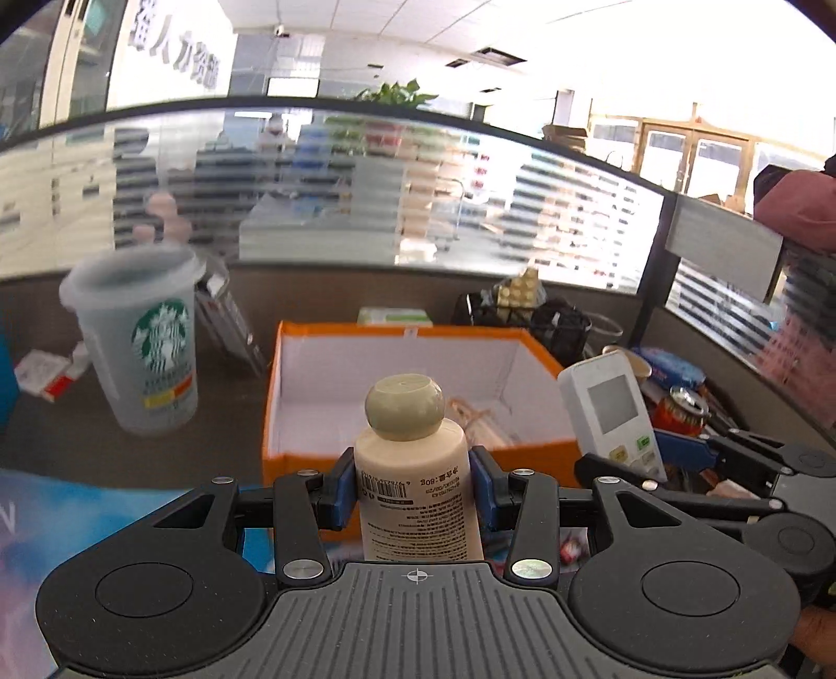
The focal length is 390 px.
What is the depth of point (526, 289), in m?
0.577
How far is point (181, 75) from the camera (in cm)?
200.4
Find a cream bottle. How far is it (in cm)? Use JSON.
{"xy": [416, 481], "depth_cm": 11.2}
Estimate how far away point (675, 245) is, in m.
0.600
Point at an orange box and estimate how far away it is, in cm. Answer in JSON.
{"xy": [339, 391], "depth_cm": 45.0}
